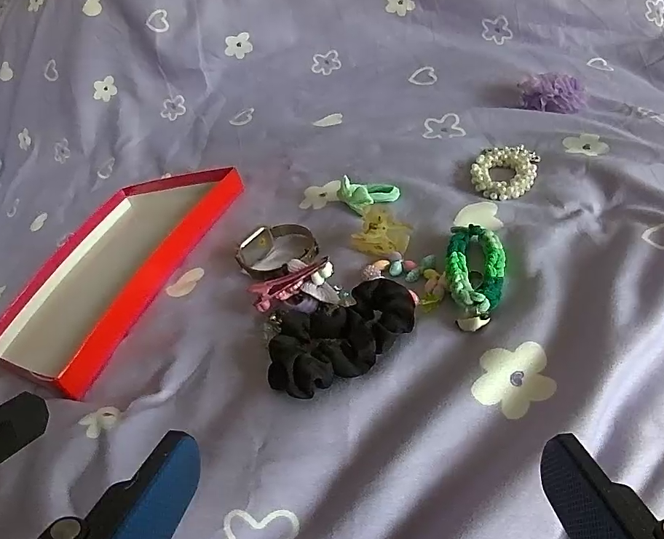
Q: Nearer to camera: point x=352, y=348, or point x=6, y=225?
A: point x=352, y=348
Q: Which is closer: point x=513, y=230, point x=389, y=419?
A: point x=389, y=419
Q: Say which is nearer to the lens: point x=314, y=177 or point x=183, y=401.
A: point x=183, y=401
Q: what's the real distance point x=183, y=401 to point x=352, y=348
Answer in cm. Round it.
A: 11
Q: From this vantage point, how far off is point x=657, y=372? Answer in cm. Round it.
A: 18
